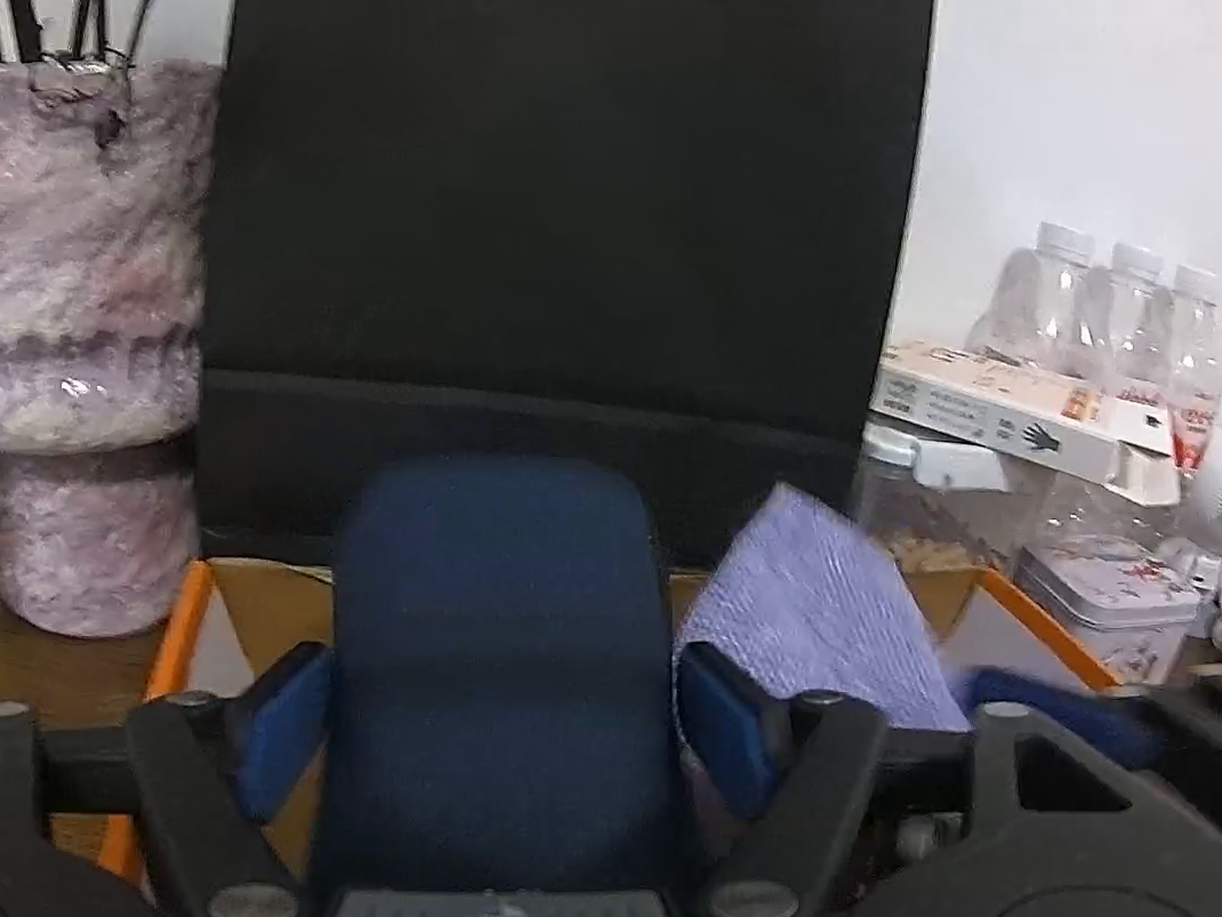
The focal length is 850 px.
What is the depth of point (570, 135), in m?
0.274
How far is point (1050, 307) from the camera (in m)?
0.384
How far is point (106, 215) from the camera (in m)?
0.267
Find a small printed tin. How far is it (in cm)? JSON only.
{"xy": [1106, 603], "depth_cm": 32.6}
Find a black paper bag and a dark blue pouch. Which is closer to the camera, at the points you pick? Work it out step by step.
Black paper bag: pixel (567, 187), depth ≈ 28.0 cm
Dark blue pouch: pixel (492, 667), depth ≈ 12.8 cm
Depths: 12.8 < 28.0
Closer: dark blue pouch
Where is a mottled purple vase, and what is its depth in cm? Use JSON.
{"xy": [70, 347], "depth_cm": 27.8}
